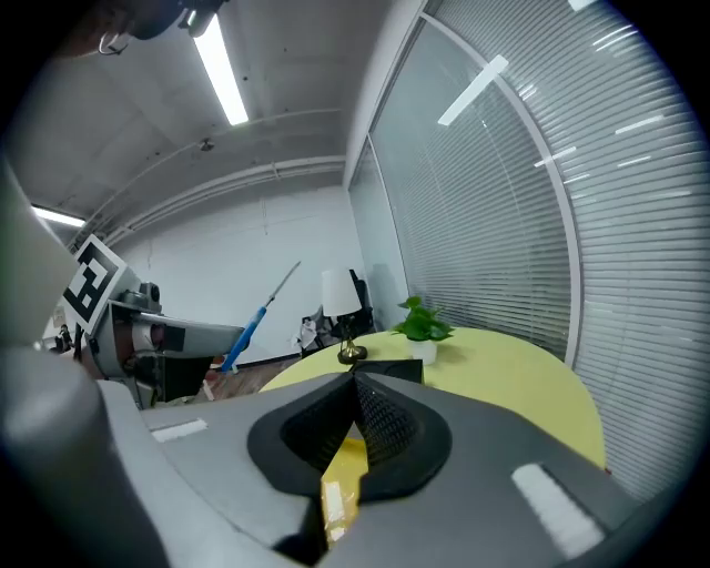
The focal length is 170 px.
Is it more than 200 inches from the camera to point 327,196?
no
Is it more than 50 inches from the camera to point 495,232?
no
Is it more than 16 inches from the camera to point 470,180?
yes
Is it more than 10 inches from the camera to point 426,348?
yes
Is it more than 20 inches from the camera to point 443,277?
yes
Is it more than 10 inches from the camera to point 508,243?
yes
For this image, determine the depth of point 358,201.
81.9 inches
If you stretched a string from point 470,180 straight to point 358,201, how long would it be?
67.2 inches
